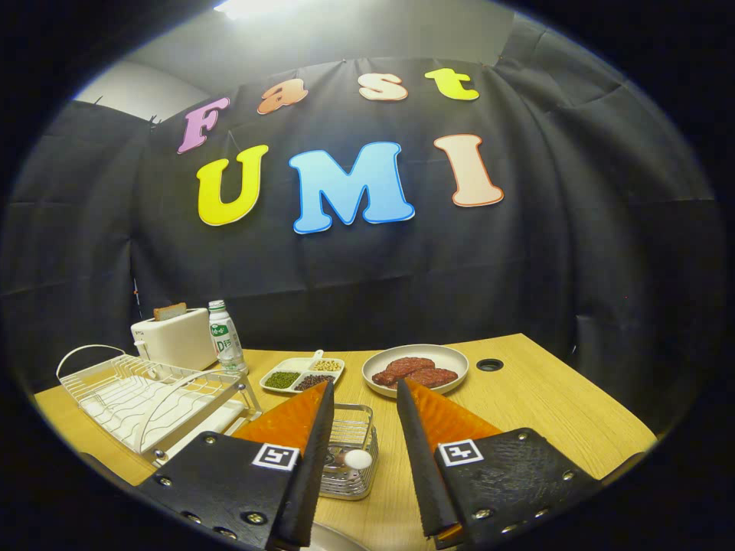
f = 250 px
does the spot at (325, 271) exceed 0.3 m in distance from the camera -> Yes.
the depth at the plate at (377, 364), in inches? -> 18.9 in.
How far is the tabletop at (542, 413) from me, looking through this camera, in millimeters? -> 230 mm.
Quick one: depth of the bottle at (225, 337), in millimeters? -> 447 mm.
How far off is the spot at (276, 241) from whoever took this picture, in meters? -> 0.701 m.
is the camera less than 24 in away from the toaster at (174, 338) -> Yes.
